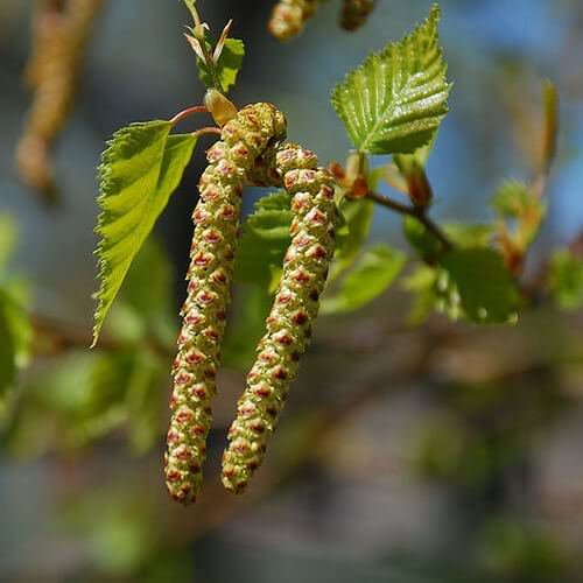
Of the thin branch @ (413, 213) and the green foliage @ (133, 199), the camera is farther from the thin branch.
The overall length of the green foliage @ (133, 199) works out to three centimetres.
